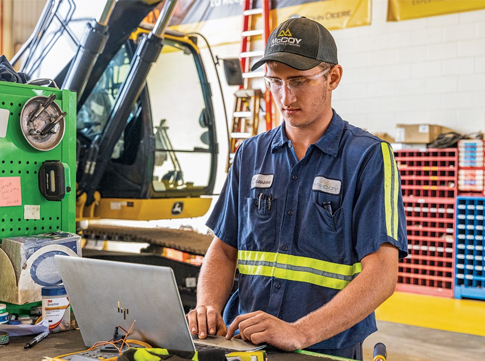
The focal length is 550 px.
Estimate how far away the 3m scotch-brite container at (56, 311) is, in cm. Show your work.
Edges: (54, 285), (56, 332)
Real size across the view ~ 15.8 cm
Size in pixels = sqrt((56 - 54)**2 + (332 - 285)**2) = 47 px
Depth = focal length * real size / size in pixels = 550 * 15.8 / 47 = 184.9 cm
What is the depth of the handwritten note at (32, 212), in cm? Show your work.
Edges: (23, 212), (40, 212)
Real size across the view ~ 6.1 cm
Size in pixels = 40 - 23 = 17 px
Depth = focal length * real size / size in pixels = 550 * 6.1 / 17 = 197.4 cm
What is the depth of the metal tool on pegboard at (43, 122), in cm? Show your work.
Edges: (43, 95), (43, 151)
Real size across the view ~ 20.9 cm
Size in pixels = 151 - 95 = 56 px
Depth = focal length * real size / size in pixels = 550 * 20.9 / 56 = 205.3 cm
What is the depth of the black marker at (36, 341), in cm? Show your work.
Edges: (23, 348), (49, 331)
Real size across the view ~ 9.3 cm
Size in pixels = sqrt((49 - 23)**2 + (348 - 331)**2) = 31 px
Depth = focal length * real size / size in pixels = 550 * 9.3 / 31 = 165.0 cm
